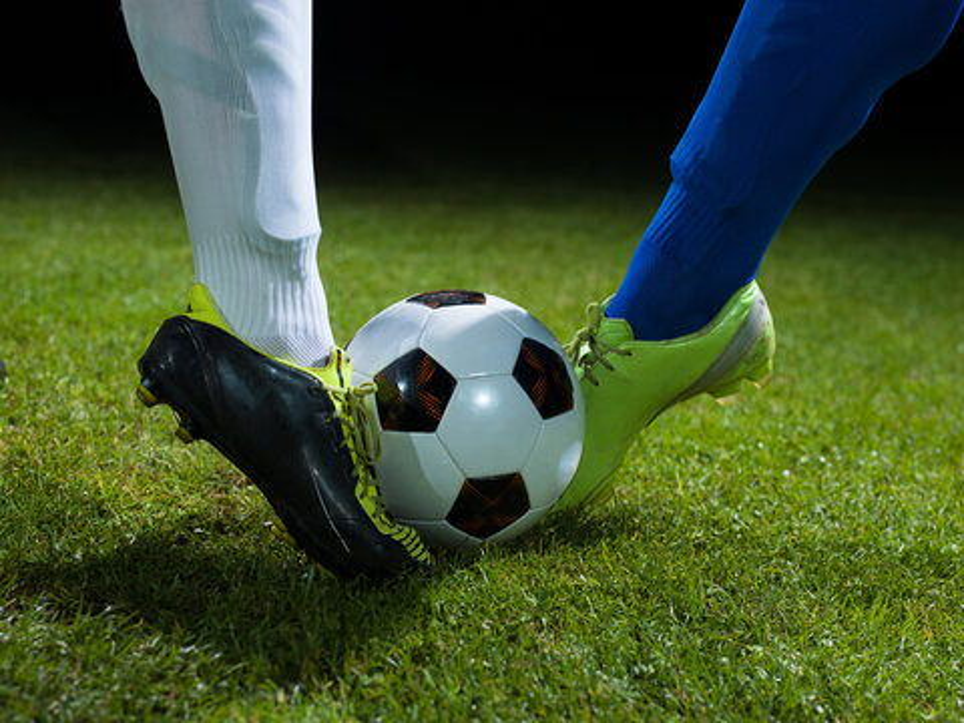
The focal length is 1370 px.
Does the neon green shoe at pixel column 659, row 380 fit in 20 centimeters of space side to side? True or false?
True.
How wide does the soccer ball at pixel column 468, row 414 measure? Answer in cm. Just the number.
21
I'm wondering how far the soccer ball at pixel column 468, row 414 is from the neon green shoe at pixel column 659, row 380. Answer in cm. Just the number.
22
